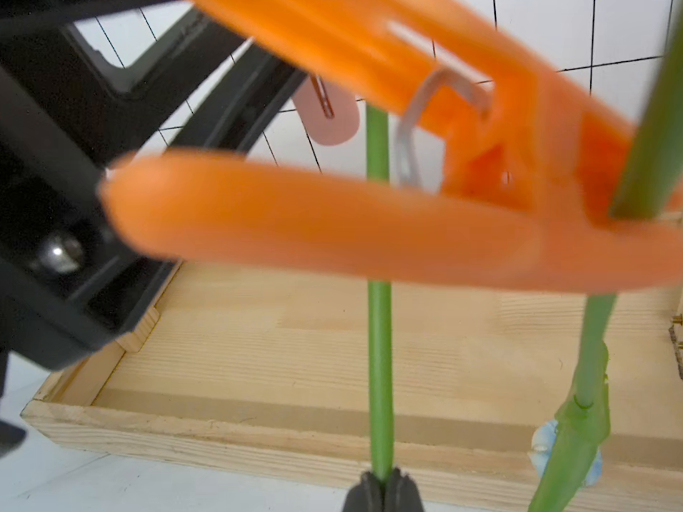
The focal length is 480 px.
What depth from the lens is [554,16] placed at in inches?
15.04

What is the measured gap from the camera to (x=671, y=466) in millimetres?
299

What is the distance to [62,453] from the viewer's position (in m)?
0.482

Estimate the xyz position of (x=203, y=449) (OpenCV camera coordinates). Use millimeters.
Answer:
(-104, 138, 386)

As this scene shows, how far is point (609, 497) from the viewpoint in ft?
0.882

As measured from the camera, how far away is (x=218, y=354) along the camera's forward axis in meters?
0.494

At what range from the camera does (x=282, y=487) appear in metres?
0.385

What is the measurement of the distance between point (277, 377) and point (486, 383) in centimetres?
18.8

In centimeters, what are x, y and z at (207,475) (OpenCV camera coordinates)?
(-10.8, 16.8, 41.5)

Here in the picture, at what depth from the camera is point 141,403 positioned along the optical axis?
0.484 metres

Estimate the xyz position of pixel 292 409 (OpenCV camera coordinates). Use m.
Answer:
(-0.040, 0.122, 0.423)

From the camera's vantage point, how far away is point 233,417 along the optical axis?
437mm

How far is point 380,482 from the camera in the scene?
9.1cm
